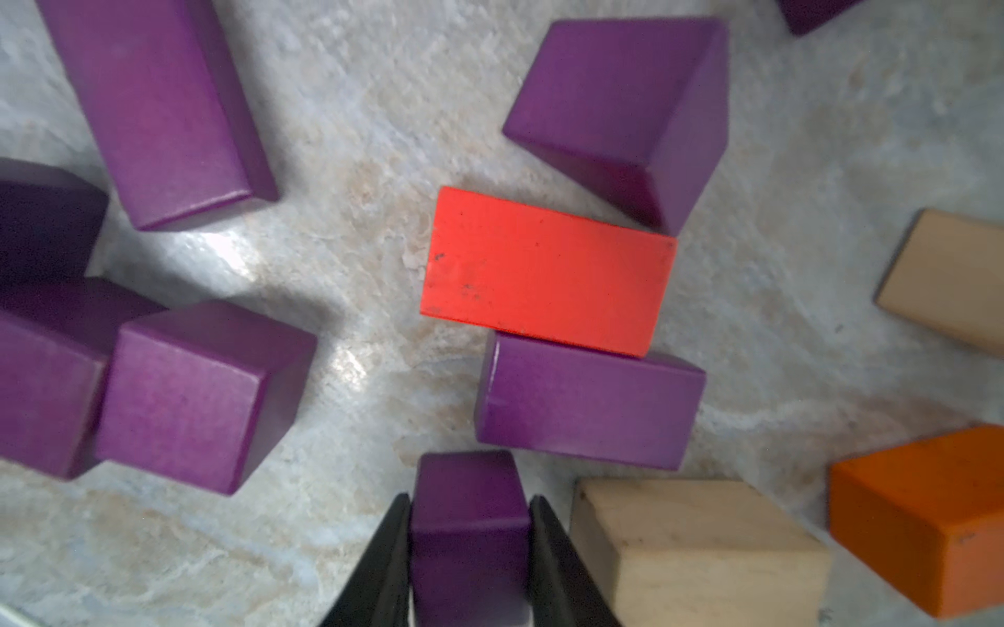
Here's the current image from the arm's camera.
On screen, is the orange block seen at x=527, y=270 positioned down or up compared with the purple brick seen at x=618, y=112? down
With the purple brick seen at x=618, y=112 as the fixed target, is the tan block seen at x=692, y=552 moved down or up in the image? up
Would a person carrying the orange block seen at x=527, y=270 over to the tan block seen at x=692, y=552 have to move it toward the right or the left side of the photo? right
